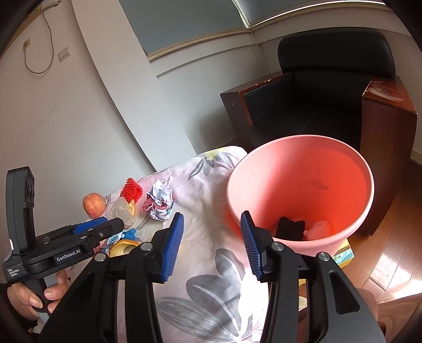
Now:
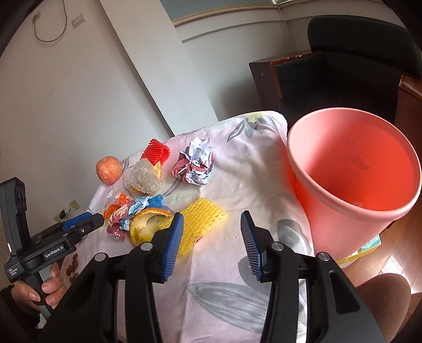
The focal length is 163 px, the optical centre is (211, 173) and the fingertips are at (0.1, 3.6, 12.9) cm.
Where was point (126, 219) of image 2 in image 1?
[106, 248]
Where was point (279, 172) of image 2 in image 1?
[222, 208]
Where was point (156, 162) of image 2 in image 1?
[131, 200]
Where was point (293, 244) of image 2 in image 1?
[226, 268]
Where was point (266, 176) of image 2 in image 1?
[211, 212]
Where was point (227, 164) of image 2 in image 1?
[184, 201]
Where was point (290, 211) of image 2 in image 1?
[226, 241]
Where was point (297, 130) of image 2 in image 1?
[243, 166]
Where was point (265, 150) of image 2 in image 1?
[215, 188]
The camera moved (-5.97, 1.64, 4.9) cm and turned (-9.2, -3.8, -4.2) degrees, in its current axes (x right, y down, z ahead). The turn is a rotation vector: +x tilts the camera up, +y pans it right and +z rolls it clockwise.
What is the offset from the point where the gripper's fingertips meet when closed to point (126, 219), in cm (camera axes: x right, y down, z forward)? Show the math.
In image 1: (106, 248)
Lens distortion: too large to triangulate
Depth ≈ 21.1 cm
Right of the camera ≈ -12.7 cm
Down from the camera ≈ 6.8 cm
From the fingertips = (right, down, depth) − fingertips = (-12.7, 6.8, 21.1) − (0.1, 3.6, 12.9) = (-12.8, 3.2, 8.2) cm
Between the fingers? no
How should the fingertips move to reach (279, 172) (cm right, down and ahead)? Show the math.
In image 1: (222, 208)
Lens distortion: too large to triangulate
Depth ≈ 20.4 cm
Right of the camera ≈ 9.1 cm
Down from the camera ≈ -0.2 cm
From the fingertips = (right, down, depth) − fingertips = (9.1, -0.2, 20.4) − (0.1, 3.6, 12.9) = (9.0, -3.8, 7.5) cm
Between the fingers? no
